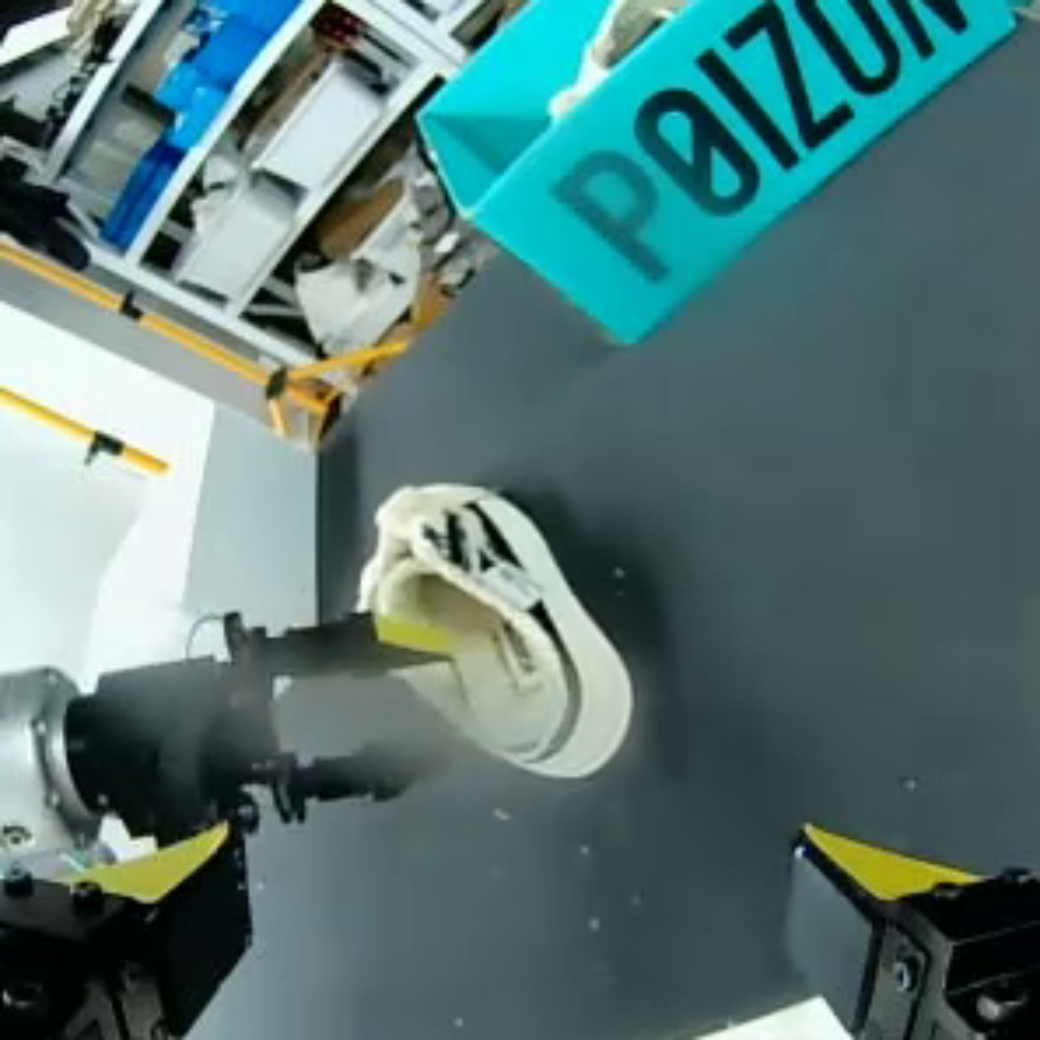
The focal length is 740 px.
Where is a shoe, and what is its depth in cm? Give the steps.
Location: (530, 681)
Opposite edges: (411, 686), (567, 586)
Size in the image = sqrt((567 - 411)^2 + (686 - 586)^2) = 185 px
Actual size: about 10.1 cm
Distance from the camera = focal length * actual size / size in the image = 740 * 10.1 / 185 = 40.4 cm
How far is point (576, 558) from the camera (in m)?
0.465
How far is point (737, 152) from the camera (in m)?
0.388
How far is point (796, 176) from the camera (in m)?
0.404
